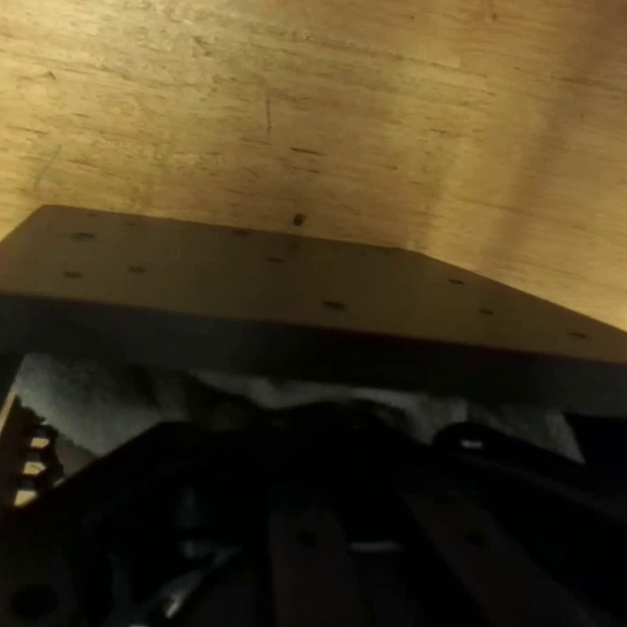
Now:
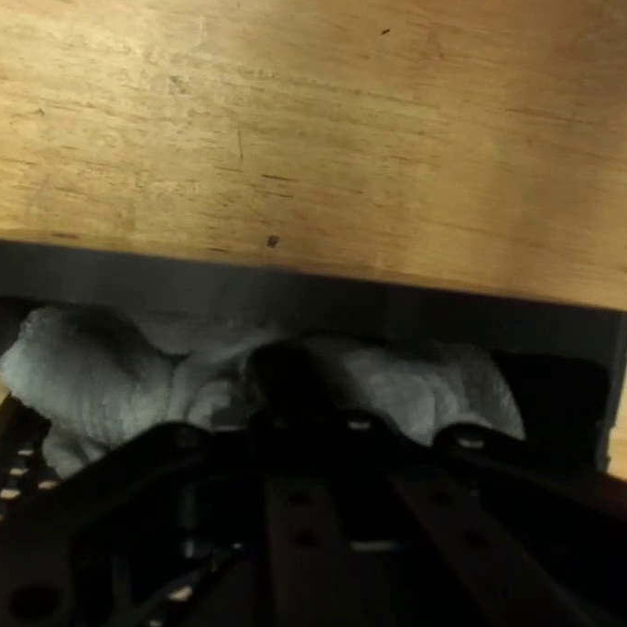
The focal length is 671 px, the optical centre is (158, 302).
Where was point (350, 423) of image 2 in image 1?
on the gripper
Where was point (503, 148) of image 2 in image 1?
[553, 122]
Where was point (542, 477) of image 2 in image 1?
on the gripper
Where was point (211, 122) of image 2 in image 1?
[238, 89]
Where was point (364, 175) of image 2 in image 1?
[401, 149]
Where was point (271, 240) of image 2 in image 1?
[297, 218]
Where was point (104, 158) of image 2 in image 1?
[120, 128]
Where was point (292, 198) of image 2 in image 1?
[321, 173]
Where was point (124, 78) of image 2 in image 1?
[143, 38]
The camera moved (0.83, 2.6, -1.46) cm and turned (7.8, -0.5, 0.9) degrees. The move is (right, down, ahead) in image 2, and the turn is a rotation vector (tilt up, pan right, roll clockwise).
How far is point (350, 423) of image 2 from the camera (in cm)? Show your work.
Same point in image 1: it moves with the camera, so can't triangulate
Depth by eye ≈ 12.8 cm
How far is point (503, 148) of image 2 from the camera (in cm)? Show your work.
Same point in image 1: (553, 122)
Lens distortion: small
Without the rotation = (553, 122) rotated by (-7.8, 0.5, -0.9) degrees = (548, 210)
Disparity in y = 210 - 148 = 62 px
Pixels from centre = 210 - 302 = -92 px
Depth = (focal length * move down - pixels from centre * move ahead) / disparity = (671 * 2.6 - (-92) * (-1.46)) / 62 = (1744.6 - 134.32) / 62 = 1610.28 / 62 = 26.0 cm
